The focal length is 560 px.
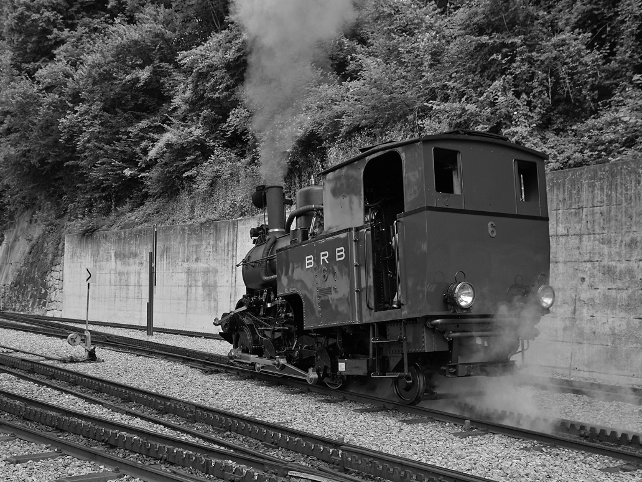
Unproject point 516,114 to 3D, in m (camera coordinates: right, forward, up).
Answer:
(3.82, 11.06, 2.46)

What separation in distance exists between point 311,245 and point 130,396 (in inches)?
117

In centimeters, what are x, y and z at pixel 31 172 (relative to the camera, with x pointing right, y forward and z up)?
(-1338, 2589, 315)

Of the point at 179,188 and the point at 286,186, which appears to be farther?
the point at 179,188

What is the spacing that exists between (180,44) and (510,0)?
525 inches

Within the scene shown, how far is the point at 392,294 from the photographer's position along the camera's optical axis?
20.5ft

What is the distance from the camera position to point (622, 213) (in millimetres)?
8158

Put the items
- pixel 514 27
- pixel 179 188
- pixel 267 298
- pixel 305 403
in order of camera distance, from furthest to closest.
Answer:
1. pixel 179 188
2. pixel 514 27
3. pixel 267 298
4. pixel 305 403

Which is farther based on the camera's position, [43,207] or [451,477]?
[43,207]

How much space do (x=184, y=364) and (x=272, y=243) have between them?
124 inches

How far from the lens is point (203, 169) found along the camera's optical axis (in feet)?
59.4

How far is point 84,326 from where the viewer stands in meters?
17.2

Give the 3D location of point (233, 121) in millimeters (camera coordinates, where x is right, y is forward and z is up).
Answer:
(-2608, 16795, 3573)

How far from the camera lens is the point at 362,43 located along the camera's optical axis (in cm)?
1634

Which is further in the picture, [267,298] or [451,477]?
[267,298]

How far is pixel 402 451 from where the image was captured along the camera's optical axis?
4960 millimetres

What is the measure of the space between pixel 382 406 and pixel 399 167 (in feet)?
9.27

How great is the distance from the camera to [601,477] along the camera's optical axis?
4267mm

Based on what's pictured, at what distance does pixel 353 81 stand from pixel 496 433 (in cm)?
1007

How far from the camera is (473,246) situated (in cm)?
585

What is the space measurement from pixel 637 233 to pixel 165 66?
1743 centimetres

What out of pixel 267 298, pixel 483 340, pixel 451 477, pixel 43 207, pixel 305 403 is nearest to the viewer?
pixel 451 477

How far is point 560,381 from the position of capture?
7815mm
